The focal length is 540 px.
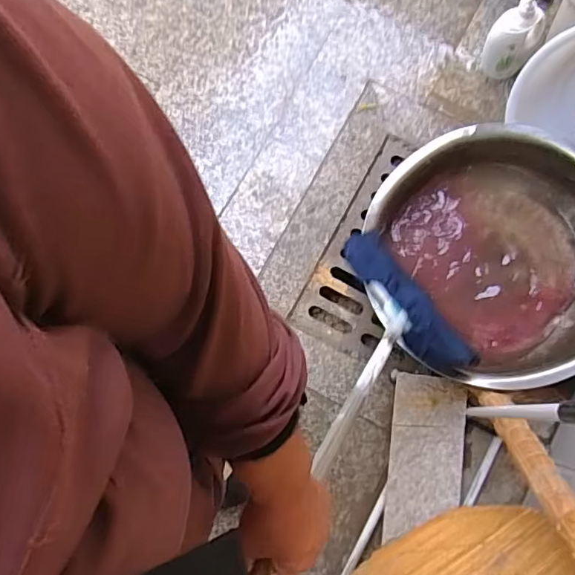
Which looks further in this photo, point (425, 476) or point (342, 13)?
point (342, 13)

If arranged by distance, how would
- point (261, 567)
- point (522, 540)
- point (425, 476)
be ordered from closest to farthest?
point (261, 567), point (522, 540), point (425, 476)

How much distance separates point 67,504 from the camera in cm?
17.1

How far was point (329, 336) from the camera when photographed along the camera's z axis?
1.207 m

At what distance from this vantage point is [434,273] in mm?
1180

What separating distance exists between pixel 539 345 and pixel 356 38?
2.792ft

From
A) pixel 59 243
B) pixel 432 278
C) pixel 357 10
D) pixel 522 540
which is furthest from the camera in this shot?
pixel 357 10

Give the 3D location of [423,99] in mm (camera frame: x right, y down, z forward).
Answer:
(331, -453, 1274)

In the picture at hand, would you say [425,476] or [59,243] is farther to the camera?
[425,476]

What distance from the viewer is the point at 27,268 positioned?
0.551 feet

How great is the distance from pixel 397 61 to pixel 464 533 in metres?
1.055

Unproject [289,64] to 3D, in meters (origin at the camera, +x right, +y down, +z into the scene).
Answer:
(0.008, -0.552, 1.337)

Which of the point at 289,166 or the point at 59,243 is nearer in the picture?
the point at 59,243

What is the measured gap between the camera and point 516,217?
3.940ft

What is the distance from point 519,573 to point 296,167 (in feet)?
3.040

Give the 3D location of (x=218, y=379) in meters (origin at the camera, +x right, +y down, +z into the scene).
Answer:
(-0.039, 0.053, 0.314)

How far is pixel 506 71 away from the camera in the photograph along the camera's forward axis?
3.973 feet

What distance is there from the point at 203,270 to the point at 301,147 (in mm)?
1078

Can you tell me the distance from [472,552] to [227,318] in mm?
805

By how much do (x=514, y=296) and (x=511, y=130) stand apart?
35.5 centimetres

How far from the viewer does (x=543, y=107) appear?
1211 millimetres

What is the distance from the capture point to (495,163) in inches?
46.05

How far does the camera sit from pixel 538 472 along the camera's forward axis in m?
0.768
